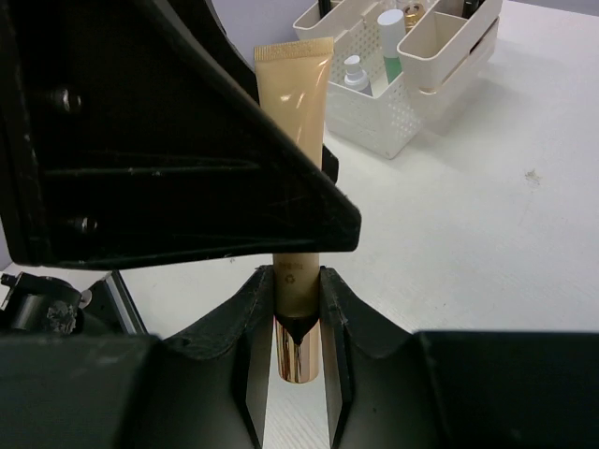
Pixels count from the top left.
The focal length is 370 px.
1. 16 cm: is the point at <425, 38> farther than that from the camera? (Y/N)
Y.
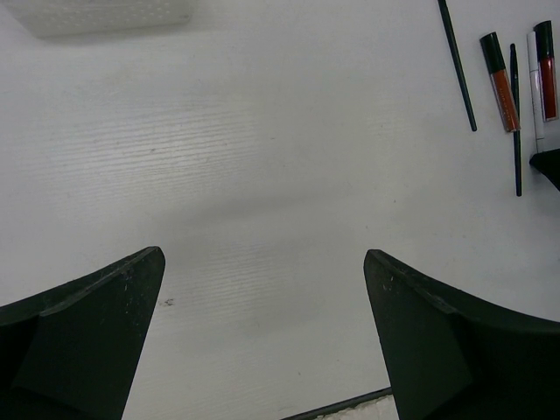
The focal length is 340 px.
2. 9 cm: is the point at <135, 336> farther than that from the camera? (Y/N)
Y.
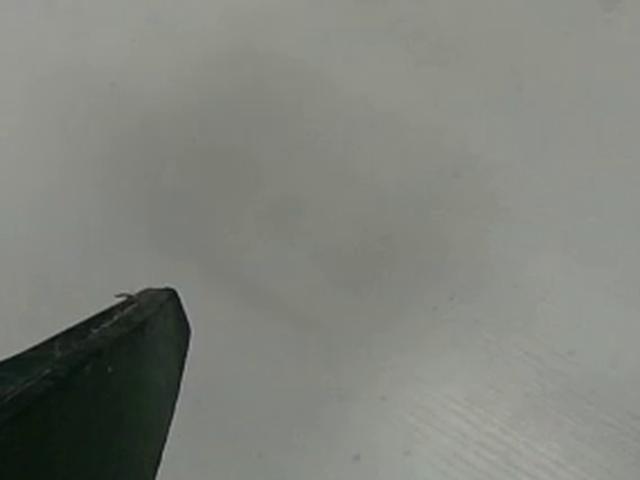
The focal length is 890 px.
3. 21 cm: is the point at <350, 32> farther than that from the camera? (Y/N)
Y.
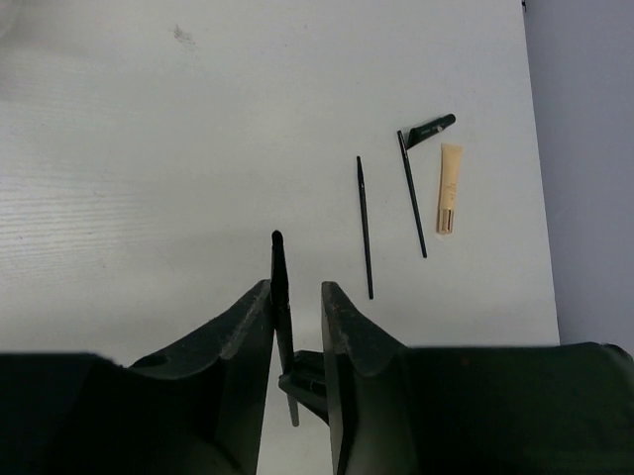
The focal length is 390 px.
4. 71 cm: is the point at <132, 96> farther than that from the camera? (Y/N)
N.
